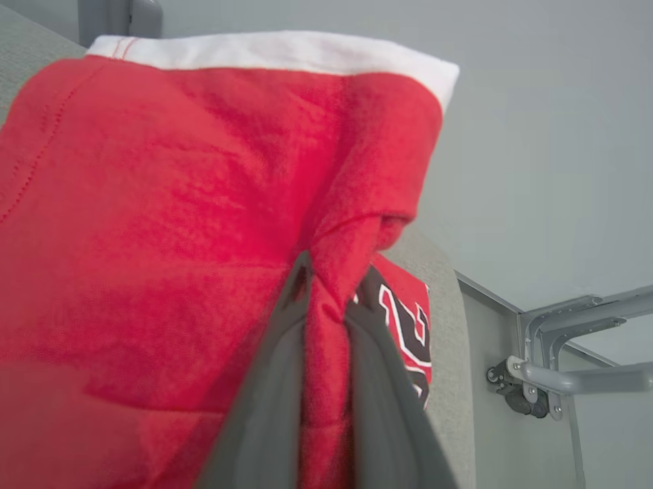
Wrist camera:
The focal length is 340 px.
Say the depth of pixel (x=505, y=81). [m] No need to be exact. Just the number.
0.44
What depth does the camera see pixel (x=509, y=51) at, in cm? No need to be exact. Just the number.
41
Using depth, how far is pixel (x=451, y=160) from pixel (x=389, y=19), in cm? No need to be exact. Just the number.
25
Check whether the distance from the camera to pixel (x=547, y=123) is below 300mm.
No.
